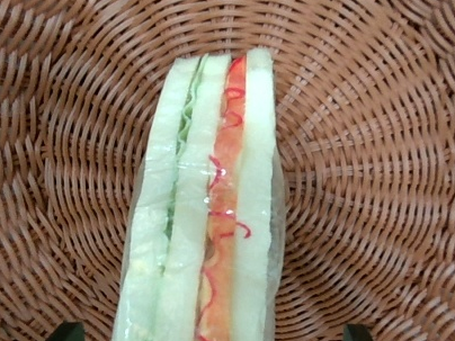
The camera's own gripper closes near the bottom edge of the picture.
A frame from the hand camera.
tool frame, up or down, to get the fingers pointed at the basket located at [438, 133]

up

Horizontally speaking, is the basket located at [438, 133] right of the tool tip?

yep

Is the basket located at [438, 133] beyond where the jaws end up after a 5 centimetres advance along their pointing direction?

yep

